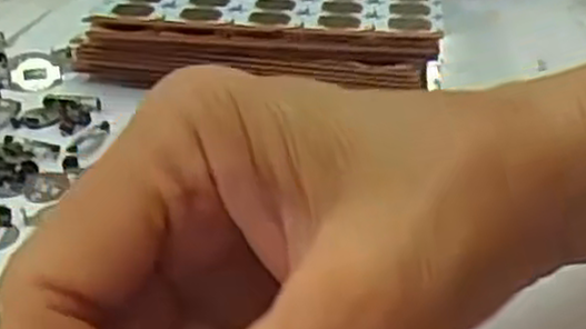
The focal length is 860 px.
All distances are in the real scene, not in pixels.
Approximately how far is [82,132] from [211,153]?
19.3 cm

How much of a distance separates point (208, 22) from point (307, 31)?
4.2 centimetres

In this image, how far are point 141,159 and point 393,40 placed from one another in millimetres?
205

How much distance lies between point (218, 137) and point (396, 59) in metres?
0.20

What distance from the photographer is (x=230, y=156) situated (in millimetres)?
168

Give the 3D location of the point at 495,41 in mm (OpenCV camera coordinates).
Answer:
(104, -63, 435)

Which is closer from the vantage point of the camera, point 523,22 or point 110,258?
point 110,258

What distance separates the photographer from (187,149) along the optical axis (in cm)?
16.7

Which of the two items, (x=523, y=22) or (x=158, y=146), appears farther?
(x=523, y=22)

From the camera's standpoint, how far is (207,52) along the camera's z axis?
0.36 meters

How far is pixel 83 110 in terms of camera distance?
14.21 inches

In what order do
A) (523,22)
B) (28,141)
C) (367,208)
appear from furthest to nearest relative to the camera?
1. (523,22)
2. (28,141)
3. (367,208)

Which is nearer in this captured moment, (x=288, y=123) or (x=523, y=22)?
(x=288, y=123)

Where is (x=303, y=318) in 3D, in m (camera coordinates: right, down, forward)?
(0.002, 0.028, 0.155)

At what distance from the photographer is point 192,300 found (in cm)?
19.3

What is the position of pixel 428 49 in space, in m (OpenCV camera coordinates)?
(0.056, -0.048, 0.351)

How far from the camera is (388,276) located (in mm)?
154

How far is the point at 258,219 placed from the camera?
17.0 centimetres

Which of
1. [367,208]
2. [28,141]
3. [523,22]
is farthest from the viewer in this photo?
[523,22]

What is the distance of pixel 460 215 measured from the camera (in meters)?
0.16

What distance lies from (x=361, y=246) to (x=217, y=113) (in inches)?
1.52

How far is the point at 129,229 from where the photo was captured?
0.17 meters

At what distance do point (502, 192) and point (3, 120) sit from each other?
0.24 metres
